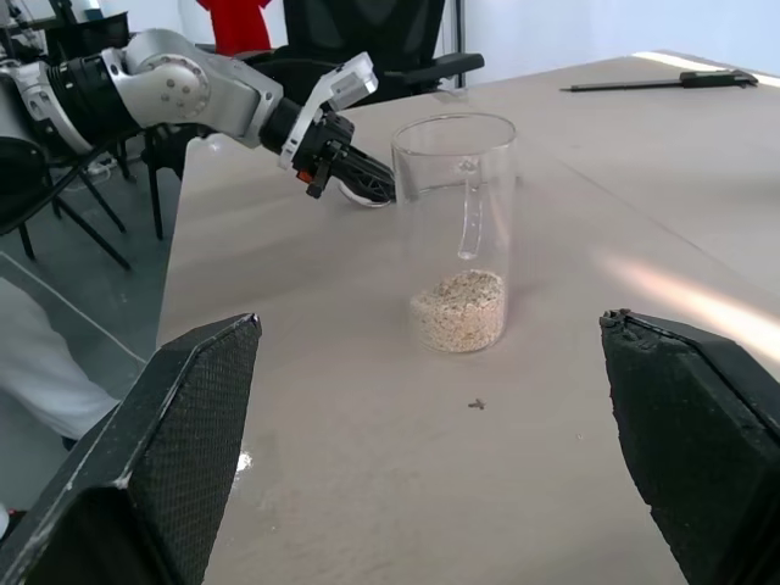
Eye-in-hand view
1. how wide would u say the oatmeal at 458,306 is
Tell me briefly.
My estimate is 5.5 centimetres.
